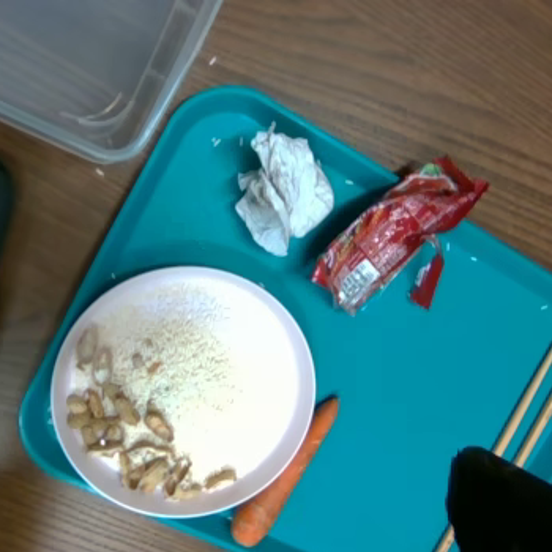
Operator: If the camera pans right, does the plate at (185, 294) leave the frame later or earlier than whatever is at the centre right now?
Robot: Earlier
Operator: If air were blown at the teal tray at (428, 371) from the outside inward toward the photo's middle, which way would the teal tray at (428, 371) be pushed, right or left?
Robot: Left
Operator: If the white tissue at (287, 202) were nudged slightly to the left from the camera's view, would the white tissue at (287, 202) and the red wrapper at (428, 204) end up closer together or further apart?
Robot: Further apart
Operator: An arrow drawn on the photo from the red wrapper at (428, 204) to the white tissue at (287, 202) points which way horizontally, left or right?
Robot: Left
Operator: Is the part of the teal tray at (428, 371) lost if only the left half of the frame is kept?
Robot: Yes
